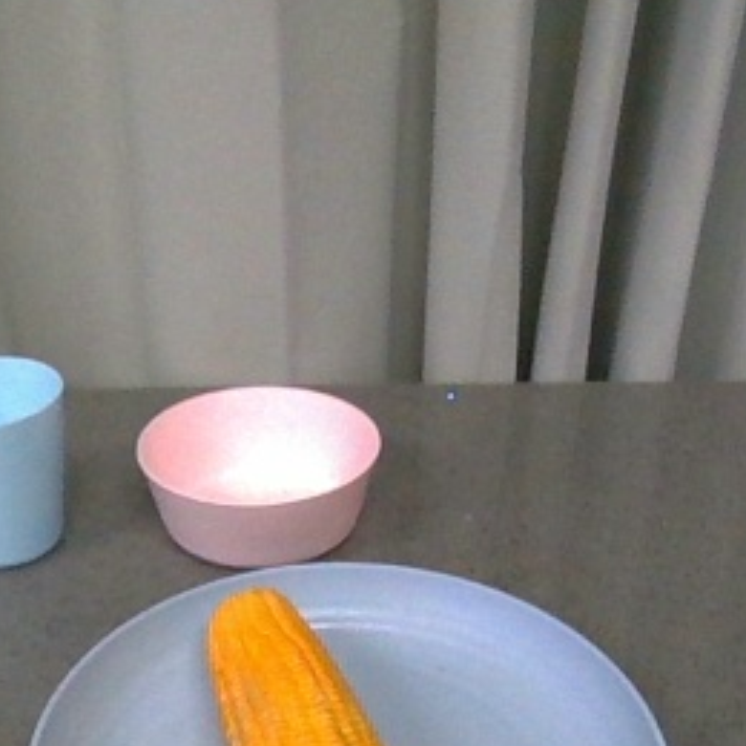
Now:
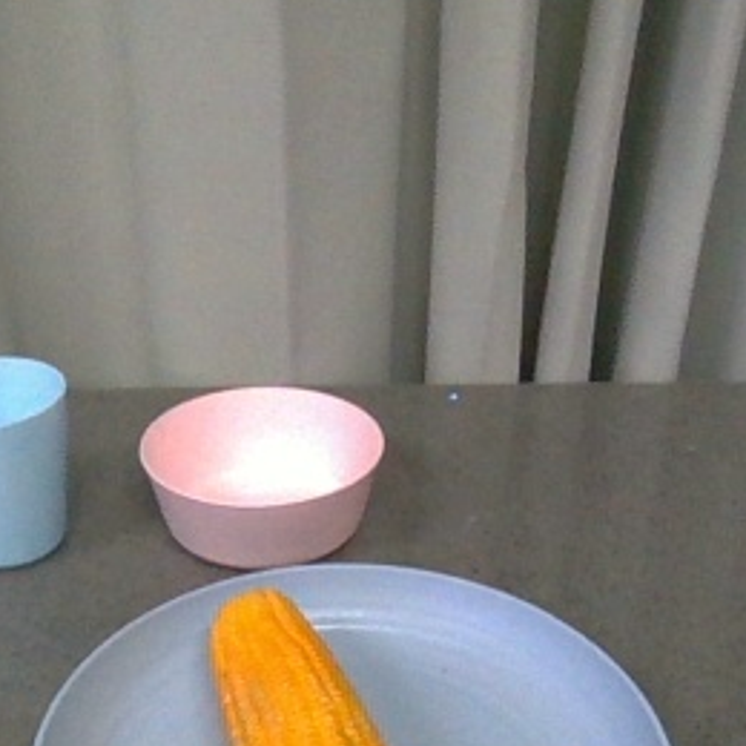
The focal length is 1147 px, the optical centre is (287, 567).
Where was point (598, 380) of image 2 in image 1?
[594, 378]
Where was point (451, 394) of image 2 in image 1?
[448, 393]
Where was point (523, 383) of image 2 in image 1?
[520, 381]
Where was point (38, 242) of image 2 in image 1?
[36, 242]
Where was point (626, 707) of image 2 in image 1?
[622, 704]
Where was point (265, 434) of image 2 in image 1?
[262, 433]
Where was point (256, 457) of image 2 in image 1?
[253, 456]
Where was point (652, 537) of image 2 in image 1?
[649, 536]
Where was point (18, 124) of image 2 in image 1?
[15, 124]
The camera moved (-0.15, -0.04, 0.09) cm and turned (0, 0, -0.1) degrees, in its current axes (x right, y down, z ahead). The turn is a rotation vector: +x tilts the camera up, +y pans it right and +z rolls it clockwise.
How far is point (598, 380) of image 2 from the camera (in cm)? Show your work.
Same point in image 1: (594, 378)
Lens distortion: small
Without the rotation = (594, 378) rotated by (0, 0, 0.1) degrees = (594, 379)
Parallax in x = 594 - 598 = -4 px, too small to triangulate
Depth by eye ≈ 75.3 cm
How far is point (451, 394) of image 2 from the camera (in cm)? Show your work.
Same point in image 1: (448, 393)
Lens distortion: small
Without the rotation = (448, 393) rotated by (0, 0, 0.1) degrees = (448, 393)
Parallax in x = 448 - 451 = -3 px, too small to triangulate
Depth by eye ≈ 73.1 cm
